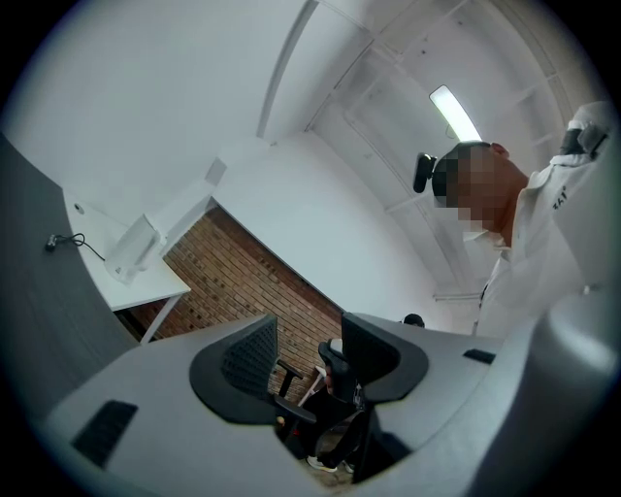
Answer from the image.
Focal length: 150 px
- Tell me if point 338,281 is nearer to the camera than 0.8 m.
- no
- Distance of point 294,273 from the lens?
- about 1.46 m
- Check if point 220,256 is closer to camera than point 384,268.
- yes
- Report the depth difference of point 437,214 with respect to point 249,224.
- about 0.52 m
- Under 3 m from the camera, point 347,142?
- yes
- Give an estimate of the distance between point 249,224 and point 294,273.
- about 0.64 m
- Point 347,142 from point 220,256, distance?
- about 2.05 m
